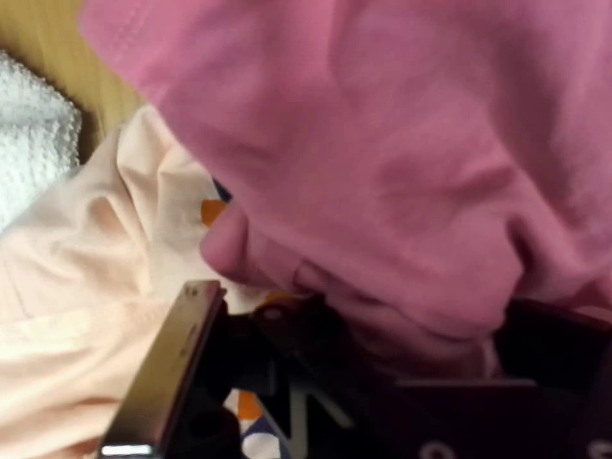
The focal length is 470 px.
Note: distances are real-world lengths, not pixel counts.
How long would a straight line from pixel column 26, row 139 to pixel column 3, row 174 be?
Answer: 1.7 centimetres
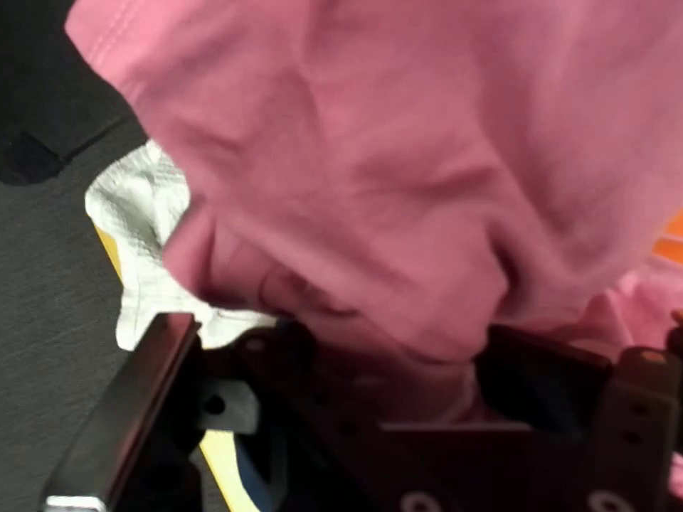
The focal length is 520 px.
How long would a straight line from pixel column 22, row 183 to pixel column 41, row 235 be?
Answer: 94.3 centimetres
